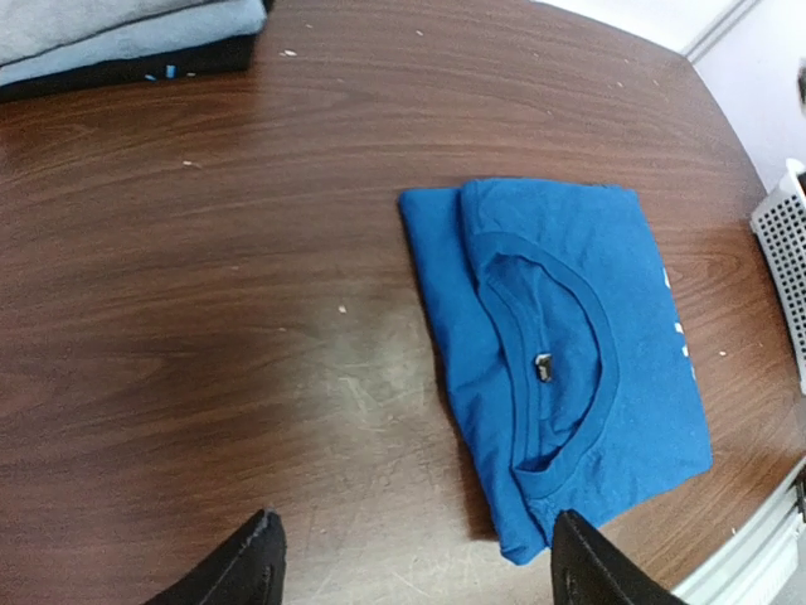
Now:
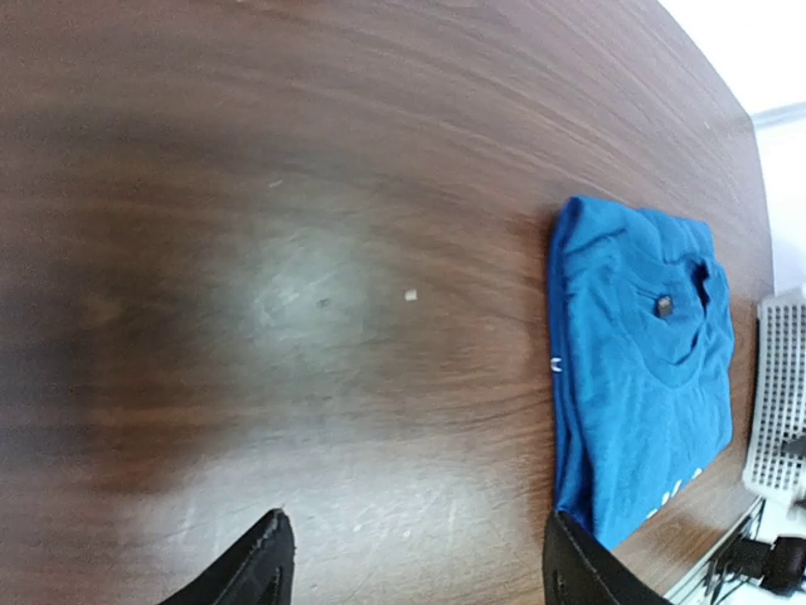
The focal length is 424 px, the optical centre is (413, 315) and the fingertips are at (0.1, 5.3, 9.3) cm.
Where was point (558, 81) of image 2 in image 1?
[435, 119]
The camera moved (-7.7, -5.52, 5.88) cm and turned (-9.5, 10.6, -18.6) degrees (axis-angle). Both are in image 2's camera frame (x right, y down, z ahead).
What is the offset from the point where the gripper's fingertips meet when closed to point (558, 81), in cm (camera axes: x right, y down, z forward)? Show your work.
Match in image 1: (435, 119)
Lens distortion: too large to triangulate
Depth ≈ 23.9 cm
Right of the camera ≈ 9.5 cm
Down from the camera ≈ -15.4 cm
Offset = (right, down, depth) - fingertips = (9.5, -15.4, 23.9) - (0.1, 5.3, 9.3) = (9.4, -20.7, 14.6) cm
Between the fingers? no
